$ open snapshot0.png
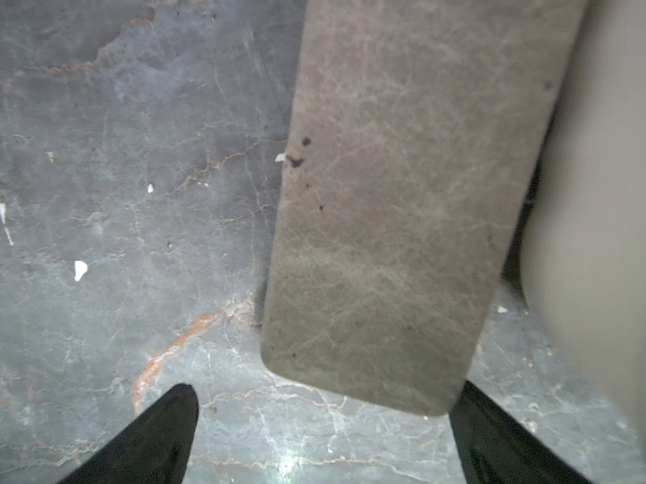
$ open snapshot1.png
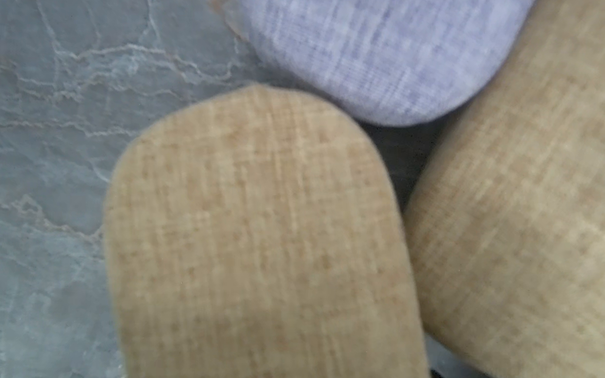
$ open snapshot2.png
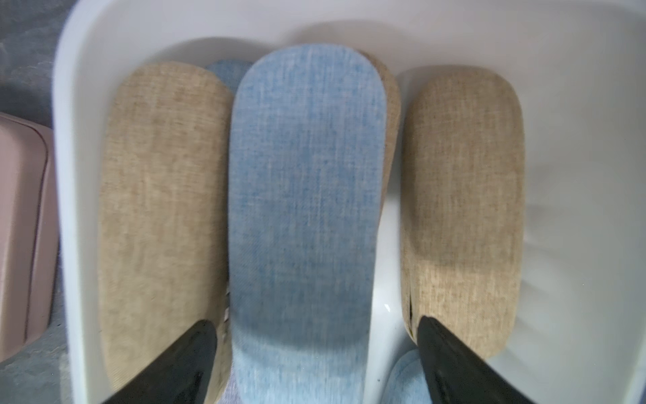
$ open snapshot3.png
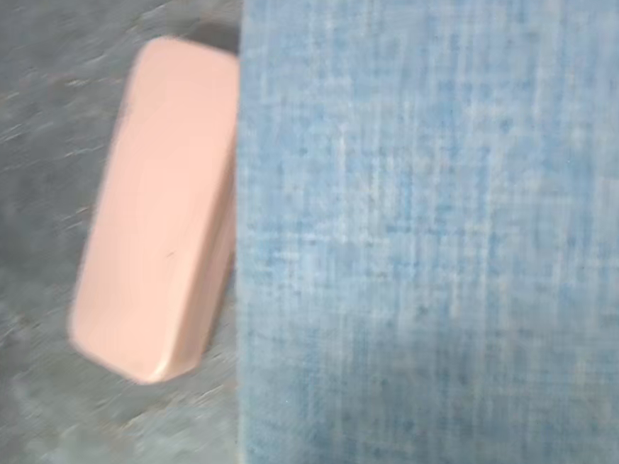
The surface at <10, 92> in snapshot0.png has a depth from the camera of 12.0 cm.
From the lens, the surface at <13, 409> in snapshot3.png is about 34.7 cm away.
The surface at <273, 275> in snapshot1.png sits 5.6 cm from the camera.
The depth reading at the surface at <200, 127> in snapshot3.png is 26.4 cm.
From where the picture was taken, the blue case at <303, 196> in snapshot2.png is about 7.8 cm away.
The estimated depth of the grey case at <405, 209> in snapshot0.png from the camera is 7.4 cm.
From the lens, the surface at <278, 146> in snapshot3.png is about 6.7 cm away.
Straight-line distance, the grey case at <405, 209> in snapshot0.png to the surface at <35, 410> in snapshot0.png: 22.3 cm.
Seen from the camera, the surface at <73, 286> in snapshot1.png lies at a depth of 9.0 cm.
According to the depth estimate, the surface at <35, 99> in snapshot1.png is 8.8 cm from the camera.
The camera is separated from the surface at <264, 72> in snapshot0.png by 10.5 cm.
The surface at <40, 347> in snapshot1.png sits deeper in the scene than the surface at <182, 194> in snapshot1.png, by 3.4 cm.
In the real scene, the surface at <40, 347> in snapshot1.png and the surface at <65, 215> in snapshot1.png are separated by 3.7 cm, point to point.
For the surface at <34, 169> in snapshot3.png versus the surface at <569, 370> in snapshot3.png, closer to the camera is the surface at <569, 370> in snapshot3.png.
